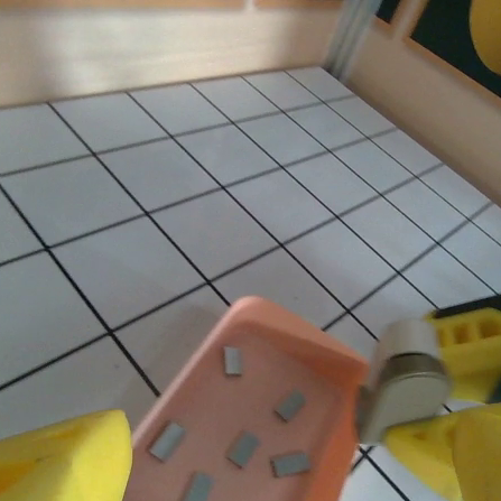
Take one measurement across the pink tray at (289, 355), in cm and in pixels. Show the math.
Physical size ≈ 13.7 cm
Opposite edges: (160, 398), (349, 465)
Size in pixels = √((349 - 160)² + (465 - 398)²) = 201 px
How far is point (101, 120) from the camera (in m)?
0.512
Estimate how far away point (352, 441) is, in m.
0.319
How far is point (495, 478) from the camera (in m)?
0.076
